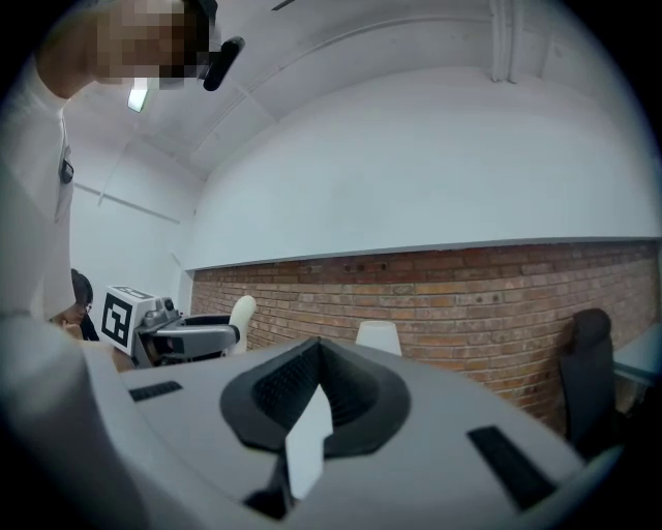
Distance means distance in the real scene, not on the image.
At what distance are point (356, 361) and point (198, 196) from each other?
3108mm

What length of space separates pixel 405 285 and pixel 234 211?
145.2cm

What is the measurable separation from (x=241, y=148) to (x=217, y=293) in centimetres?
183.9

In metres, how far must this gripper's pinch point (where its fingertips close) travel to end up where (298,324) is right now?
0.86

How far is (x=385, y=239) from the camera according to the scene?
2.030 feet

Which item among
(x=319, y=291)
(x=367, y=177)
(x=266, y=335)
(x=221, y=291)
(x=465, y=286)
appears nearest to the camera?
(x=465, y=286)

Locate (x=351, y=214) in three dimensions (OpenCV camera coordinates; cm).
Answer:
(11.2, -23.2, 71.3)

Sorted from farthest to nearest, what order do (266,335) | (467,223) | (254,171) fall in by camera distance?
(254,171)
(266,335)
(467,223)

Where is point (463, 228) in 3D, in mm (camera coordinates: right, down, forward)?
(523, -137, 479)

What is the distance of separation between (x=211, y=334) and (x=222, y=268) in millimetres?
1613

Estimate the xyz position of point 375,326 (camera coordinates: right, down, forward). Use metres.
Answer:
(0.179, 0.231, 0.539)

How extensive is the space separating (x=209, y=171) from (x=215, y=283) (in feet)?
6.43

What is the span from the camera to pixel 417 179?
23.44 inches

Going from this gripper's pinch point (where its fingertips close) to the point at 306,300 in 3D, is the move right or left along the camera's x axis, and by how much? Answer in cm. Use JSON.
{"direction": "left", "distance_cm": 11.5}

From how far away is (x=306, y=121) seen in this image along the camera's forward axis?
107.8cm

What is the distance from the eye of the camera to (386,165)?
678 mm

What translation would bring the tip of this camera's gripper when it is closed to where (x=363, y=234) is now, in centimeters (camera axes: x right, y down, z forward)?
(16.5, -18.2, 56.0)

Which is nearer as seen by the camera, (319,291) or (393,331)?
(393,331)

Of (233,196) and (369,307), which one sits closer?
(369,307)

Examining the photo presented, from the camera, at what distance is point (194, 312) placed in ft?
5.45

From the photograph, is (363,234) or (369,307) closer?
(363,234)

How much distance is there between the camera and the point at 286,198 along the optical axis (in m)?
0.95

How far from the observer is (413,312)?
630 millimetres

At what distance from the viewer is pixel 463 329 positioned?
1.671 ft

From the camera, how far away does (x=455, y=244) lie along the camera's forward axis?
51.1cm

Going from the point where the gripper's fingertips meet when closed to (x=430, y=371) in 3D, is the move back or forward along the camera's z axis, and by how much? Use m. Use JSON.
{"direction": "back", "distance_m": 0.049}

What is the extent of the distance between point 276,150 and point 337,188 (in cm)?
86.9
